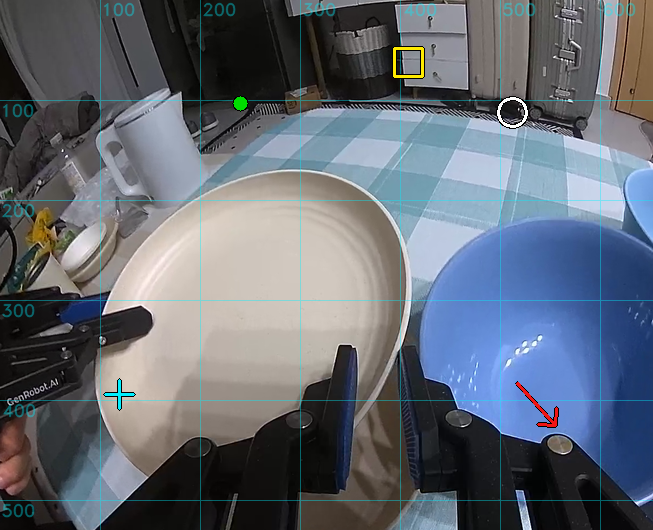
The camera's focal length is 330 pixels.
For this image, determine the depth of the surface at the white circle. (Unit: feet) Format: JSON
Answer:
{"answer_ft": 5.9}
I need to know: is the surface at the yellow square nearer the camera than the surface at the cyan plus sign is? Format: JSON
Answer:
{"answer": false}
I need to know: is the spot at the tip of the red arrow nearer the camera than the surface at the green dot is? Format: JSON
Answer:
{"answer": true}
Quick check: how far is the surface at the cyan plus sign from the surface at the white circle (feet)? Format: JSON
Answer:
{"answer_ft": 7.9}
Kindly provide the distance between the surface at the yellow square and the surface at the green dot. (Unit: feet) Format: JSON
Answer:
{"answer_ft": 5.2}
